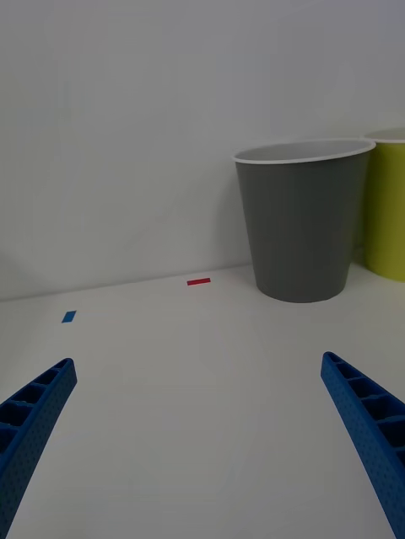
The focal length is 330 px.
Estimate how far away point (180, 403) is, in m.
0.377
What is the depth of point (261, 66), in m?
0.541
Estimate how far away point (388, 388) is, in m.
0.358
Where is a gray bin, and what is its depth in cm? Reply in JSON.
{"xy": [301, 216], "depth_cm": 45.9}
